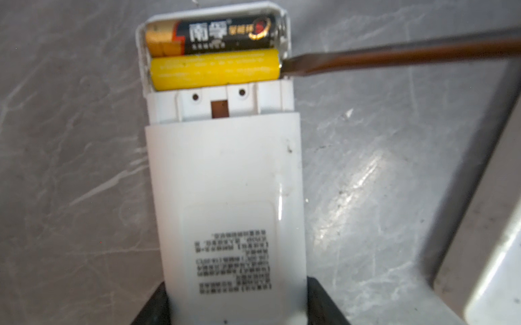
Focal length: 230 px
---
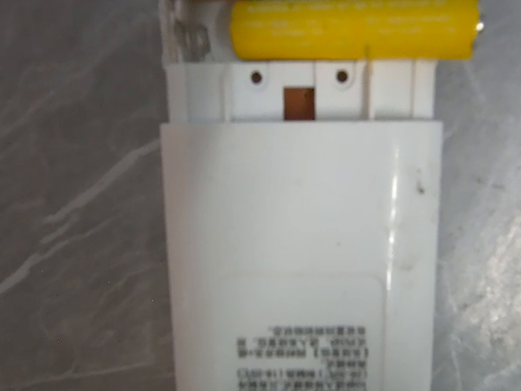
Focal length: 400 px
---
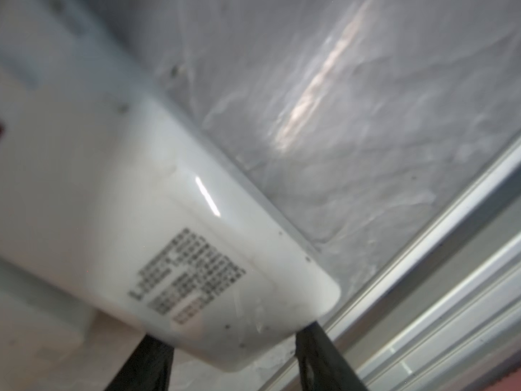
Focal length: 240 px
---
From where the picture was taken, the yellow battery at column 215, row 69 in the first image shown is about 73 mm away.
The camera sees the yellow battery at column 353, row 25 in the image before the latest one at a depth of 68 mm.
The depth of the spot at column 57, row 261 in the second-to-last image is 117 mm.
